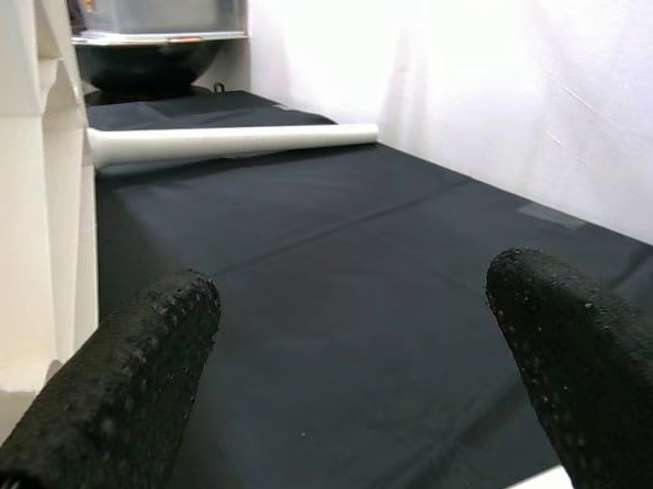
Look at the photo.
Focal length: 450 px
- Distance from camera to the point at column 33, row 447: does it exceed 0.02 m?
- yes
- Distance from camera to the point at column 341, row 450: does it exceed 0.3 m?
- no
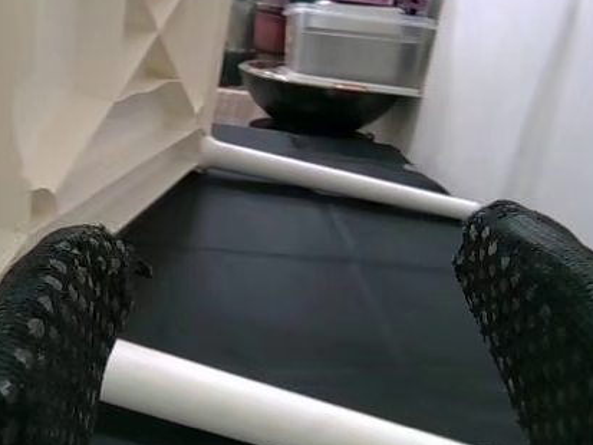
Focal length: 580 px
- Distance from camera to the point at column 398, row 65: does it exceed 3 m?
- no
- Distance from camera to the point at column 318, row 174: does it exceed 1 m?
- no
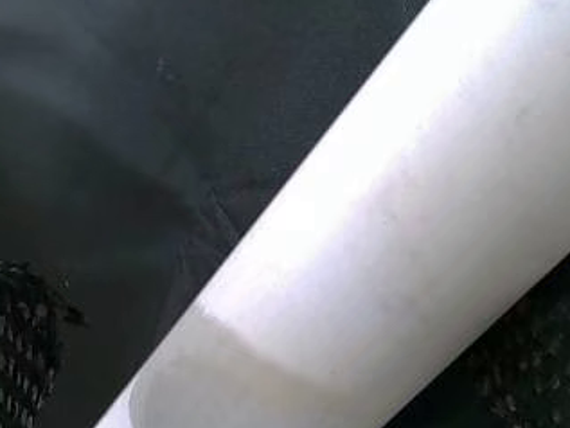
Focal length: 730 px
- Distance from camera to the leg seen at column 380, row 276: does it exceed 0.05 m?
- yes
- Distance from camera to the point at column 518, row 419: does it exceed 0.2 m?
- no
